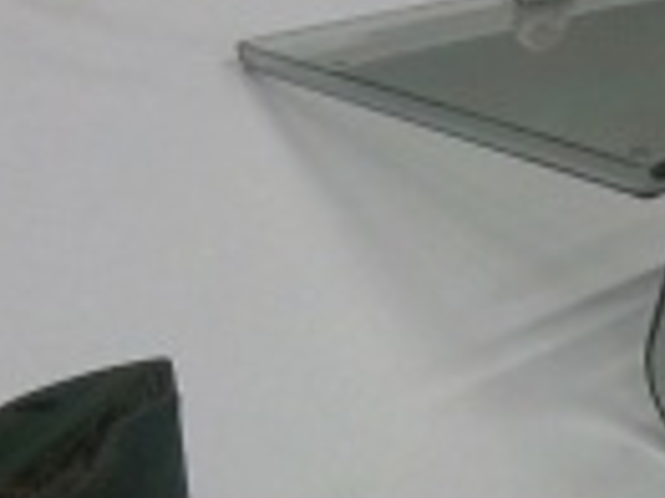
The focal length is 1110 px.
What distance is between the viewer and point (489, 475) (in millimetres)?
168

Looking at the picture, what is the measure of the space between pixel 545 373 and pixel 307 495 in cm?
4.7

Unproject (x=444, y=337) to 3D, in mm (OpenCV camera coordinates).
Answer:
(19, 15, 192)

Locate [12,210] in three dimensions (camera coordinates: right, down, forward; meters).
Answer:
(-0.054, -0.006, 0.215)

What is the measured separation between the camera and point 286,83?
25.6 cm

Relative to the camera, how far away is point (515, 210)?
0.224m

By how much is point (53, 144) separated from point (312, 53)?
62 millimetres

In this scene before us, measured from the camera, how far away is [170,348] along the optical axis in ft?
0.619

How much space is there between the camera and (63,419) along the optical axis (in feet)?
0.279

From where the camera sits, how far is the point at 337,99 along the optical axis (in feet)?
0.828

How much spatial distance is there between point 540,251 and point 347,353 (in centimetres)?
4.8

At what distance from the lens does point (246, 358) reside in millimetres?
187

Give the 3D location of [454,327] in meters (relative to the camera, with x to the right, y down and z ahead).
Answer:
(0.021, 0.014, 0.195)

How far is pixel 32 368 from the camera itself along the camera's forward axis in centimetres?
18.4

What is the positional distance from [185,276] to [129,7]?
0.320 feet

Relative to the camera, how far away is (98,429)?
0.280 feet
